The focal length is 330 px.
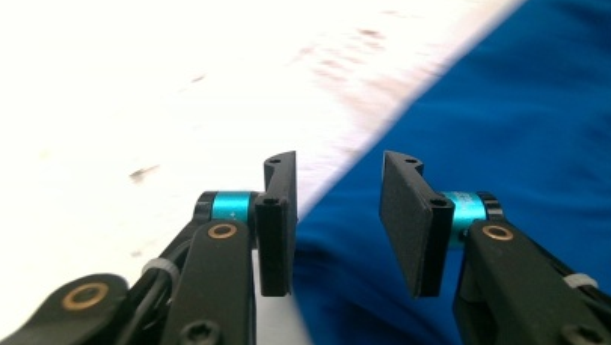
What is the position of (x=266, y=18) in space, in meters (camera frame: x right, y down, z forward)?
(-0.030, -0.117, 0.251)

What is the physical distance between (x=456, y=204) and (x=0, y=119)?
25.0cm

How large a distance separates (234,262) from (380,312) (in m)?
0.080

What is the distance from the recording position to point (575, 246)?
0.485ft

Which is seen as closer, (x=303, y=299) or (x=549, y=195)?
(x=303, y=299)

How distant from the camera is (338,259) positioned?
0.438 ft

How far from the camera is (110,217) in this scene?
16.0 centimetres

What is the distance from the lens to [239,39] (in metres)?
0.237

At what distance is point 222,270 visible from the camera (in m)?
0.061

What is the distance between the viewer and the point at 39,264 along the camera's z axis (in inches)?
5.81

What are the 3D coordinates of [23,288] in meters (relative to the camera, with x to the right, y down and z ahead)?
(-0.122, 0.050, 0.142)

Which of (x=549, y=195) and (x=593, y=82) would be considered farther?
(x=593, y=82)

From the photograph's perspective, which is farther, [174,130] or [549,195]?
[174,130]

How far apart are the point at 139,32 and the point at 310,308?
9.07 inches

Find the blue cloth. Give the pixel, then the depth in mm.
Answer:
[519, 124], 187 mm

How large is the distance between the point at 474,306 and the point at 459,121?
0.454 ft

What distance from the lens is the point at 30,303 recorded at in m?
0.139

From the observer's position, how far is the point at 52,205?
0.164m
